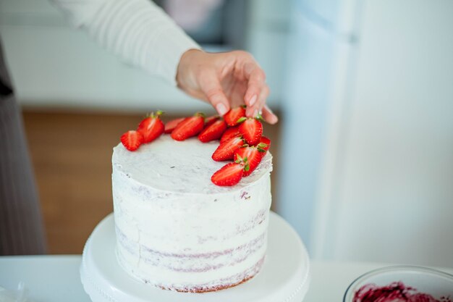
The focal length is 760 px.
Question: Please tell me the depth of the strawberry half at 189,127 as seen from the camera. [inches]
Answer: 30.3

